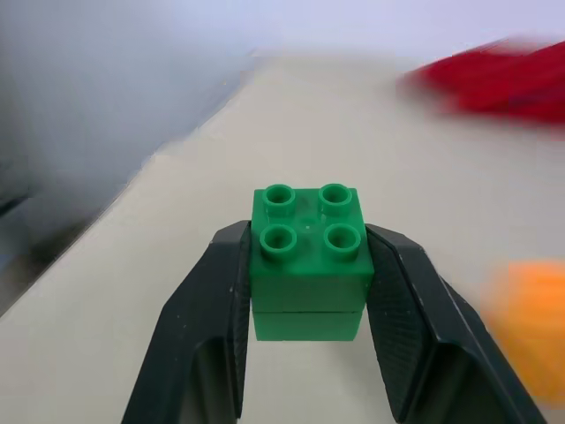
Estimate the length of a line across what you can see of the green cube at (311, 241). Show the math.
Physical span ≈ 4.7 cm
Endpoints: (311, 188), (311, 340)
Span in the image = 340 - 188 = 152 px
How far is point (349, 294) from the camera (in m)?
0.091
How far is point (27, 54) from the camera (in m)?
0.821
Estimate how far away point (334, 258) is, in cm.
8.7
